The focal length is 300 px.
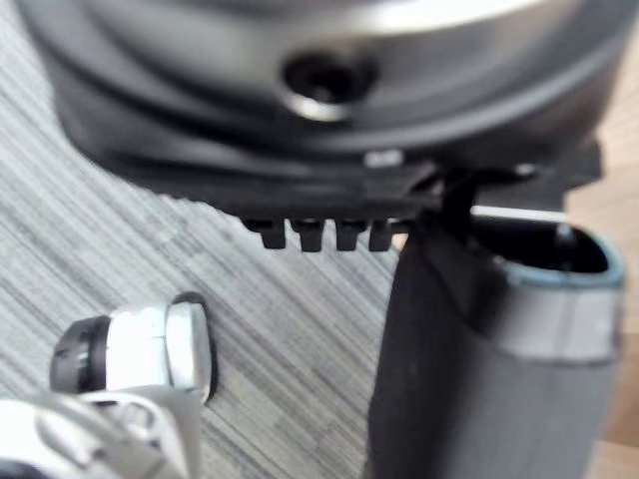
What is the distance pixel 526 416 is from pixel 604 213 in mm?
429

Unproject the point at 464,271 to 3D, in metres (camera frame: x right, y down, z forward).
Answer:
(0.022, 0.002, 0.049)

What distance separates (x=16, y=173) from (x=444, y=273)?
0.69 m

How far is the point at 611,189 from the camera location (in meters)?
0.33

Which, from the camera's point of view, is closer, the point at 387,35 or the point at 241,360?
the point at 387,35

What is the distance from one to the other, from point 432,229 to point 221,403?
58.4 cm

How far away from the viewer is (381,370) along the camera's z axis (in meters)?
0.07

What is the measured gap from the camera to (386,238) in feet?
0.33

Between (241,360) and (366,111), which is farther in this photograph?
(241,360)

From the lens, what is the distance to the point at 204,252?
572 mm

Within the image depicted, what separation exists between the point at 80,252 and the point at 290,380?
430 millimetres

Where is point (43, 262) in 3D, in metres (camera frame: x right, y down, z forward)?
(-0.462, 0.005, 0.472)

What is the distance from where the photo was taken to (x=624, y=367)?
43.3 centimetres

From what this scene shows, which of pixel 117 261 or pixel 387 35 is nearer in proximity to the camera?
pixel 387 35

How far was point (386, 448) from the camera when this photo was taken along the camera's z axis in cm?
7.4

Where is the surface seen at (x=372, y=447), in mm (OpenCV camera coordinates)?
(13, 59, 93)

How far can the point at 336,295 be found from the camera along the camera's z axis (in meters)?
0.66

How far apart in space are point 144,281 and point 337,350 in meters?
0.39

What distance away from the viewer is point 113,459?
0.575 feet

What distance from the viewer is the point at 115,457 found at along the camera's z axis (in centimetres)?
17.7

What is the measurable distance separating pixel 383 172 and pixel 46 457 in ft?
0.75
